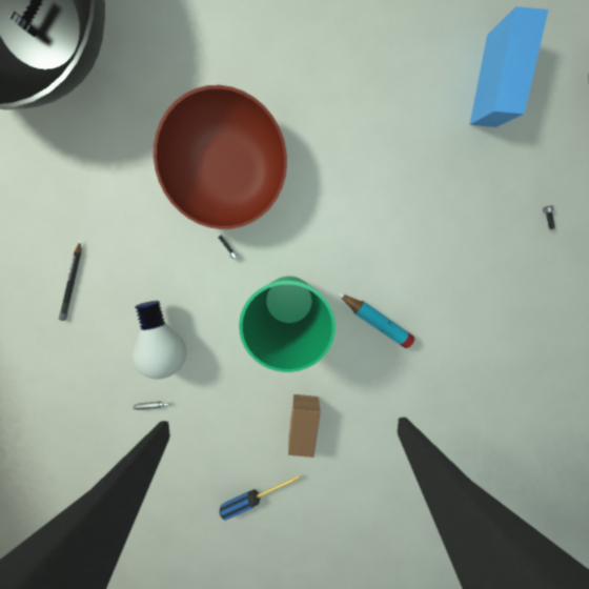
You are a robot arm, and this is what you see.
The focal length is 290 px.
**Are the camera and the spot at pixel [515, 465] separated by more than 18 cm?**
Yes

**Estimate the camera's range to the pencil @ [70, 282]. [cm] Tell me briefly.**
The pencil @ [70, 282] has a depth from the camera of 33.4 cm.

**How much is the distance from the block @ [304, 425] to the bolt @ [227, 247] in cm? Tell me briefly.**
The real-world distance between the block @ [304, 425] and the bolt @ [227, 247] is approximately 22.5 cm.

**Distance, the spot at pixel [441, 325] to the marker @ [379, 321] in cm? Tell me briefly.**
The spot at pixel [441, 325] and the marker @ [379, 321] are 8.3 cm apart.

